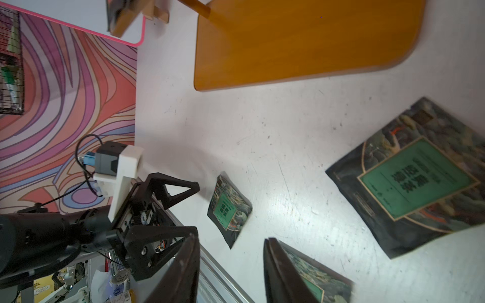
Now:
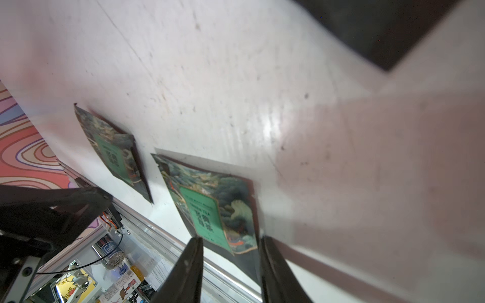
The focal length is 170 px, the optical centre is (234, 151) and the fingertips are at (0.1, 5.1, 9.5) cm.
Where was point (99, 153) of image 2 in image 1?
[214, 202]
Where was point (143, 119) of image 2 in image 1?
[269, 207]
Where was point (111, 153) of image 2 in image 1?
[226, 207]
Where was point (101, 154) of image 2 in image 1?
[215, 203]
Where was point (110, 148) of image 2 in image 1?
[227, 204]
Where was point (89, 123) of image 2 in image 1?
[226, 188]
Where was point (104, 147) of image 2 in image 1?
[224, 202]
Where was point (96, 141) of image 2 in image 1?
[220, 196]
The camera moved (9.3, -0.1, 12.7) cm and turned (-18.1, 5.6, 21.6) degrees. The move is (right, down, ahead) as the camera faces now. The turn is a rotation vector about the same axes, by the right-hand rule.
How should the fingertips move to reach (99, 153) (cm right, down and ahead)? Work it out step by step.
In image 1: (214, 202)
Lens distortion: small
Corrected for the turn = (214, 202) rotated by (18.1, -5.6, -21.6) degrees = (208, 155)
Disparity in x = 208 - 99 = 109 px
Pixels from centre = 208 - 234 = -26 px
Depth = (focal length * move right - pixels from centre * move ahead) / disparity = (170 * 9.3 - (-26) * 12.7) / 109 = (1581 - (-330.2)) / 109 = 1911.2 / 109 = 17.5 cm
Right of the camera = (x - centre x) * depth / focal length = (99 - 234) * 17.5 / 170 = -13.9 cm
Down from the camera = (y - centre y) * depth / focal length = (153 - 151) * 17.5 / 170 = 0.2 cm
Offset = (right, down, depth) - fingertips = (-13.9, 0.2, 17.5) - (0.1, 5.1, 9.5) = (-14.0, -4.9, 8.0) cm
Between the fingers? no
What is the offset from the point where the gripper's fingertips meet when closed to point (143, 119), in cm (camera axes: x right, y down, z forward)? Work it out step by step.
In image 1: (269, 207)
Lens distortion: small
Corrected for the turn = (269, 207) rotated by (18.1, -5.6, -21.6) degrees = (258, 139)
Disparity in x = 258 - 143 = 115 px
Pixels from centre = 258 - 234 = 24 px
Depth = (focal length * move right - pixels from centre * move ahead) / disparity = (170 * 9.3 - 24 * 12.7) / 115 = (1581 - 304.8) / 115 = 1276.2 / 115 = 11.1 cm
Right of the camera = (x - centre x) * depth / focal length = (143 - 234) * 11.1 / 170 = -5.9 cm
Down from the camera = (y - centre y) * depth / focal length = (119 - 151) * 11.1 / 170 = -2.1 cm
Offset = (right, down, depth) - fingertips = (-5.9, -2.1, 11.1) - (0.1, 5.1, 9.5) = (-6.0, -7.2, 1.6) cm
Between the fingers? no
